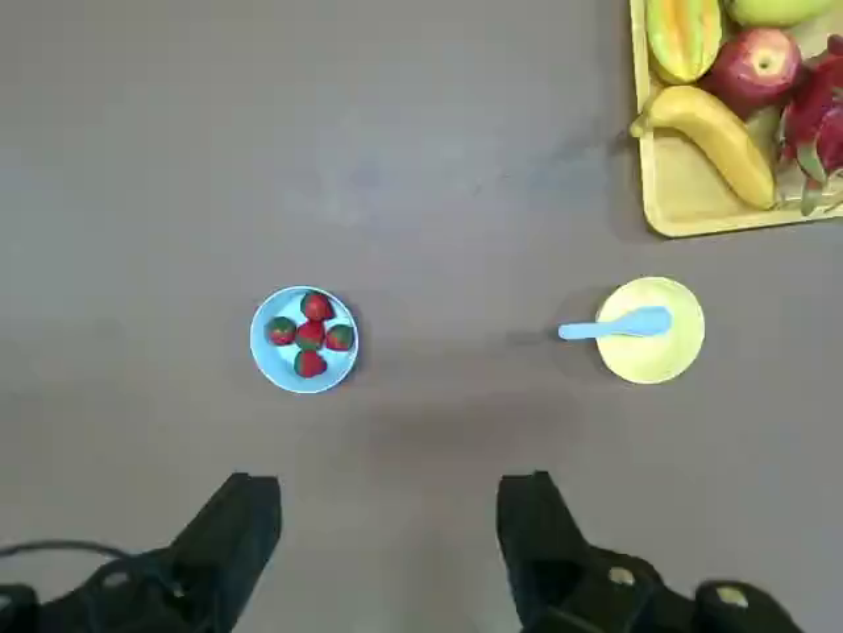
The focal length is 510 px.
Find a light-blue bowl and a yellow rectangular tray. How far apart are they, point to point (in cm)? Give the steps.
Light-blue bowl: at (260, 346), depth ≈ 57.0 cm
Yellow rectangular tray: at (655, 185), depth ≈ 55.2 cm
Offset across the image ≈ 46.9 cm
Depth offset = 57.0 - 55.2 = 1.8 cm
Straight-line distance = sqrt(offset across the image^2 + depth offset^2) = sqrt(46.9^2 + 1.8^2) = 46.9 cm
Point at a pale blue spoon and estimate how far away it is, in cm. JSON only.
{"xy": [613, 326], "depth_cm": 55.9}
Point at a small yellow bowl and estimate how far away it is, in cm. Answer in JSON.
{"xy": [665, 358], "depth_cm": 57.9}
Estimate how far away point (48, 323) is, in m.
0.607
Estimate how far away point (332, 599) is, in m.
0.661
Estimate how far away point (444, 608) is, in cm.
66.0
